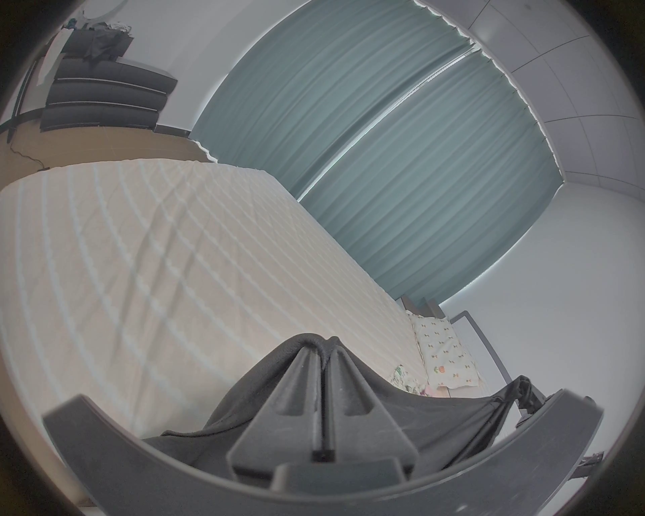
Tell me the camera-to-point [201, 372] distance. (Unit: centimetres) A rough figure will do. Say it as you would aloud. twenty-two centimetres
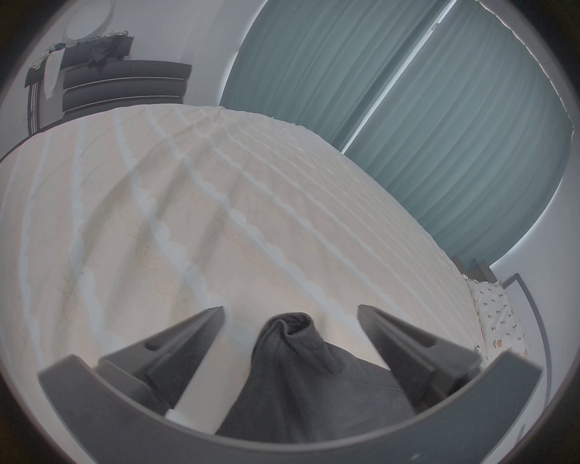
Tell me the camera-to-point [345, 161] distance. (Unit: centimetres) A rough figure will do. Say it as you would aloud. seventy-five centimetres
